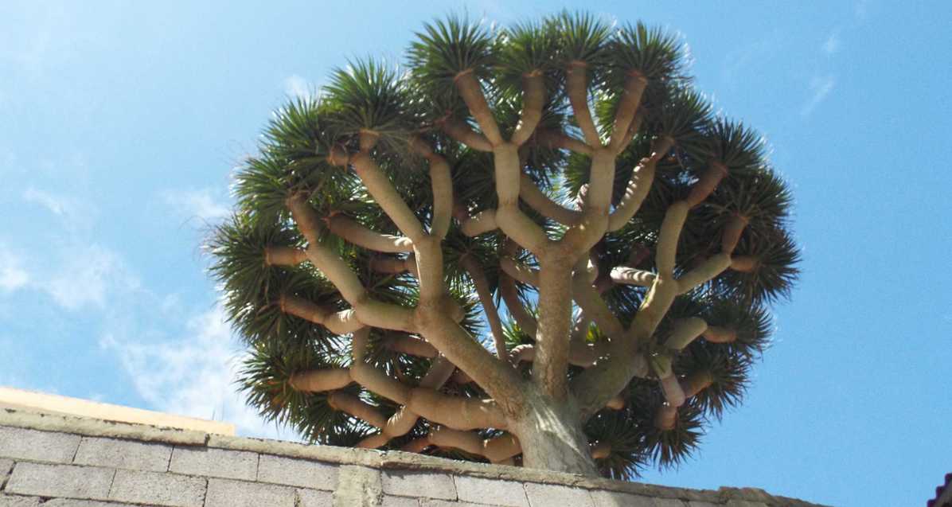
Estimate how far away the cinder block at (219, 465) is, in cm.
386.5
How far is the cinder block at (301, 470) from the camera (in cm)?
396.9
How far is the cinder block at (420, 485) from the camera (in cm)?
418.8
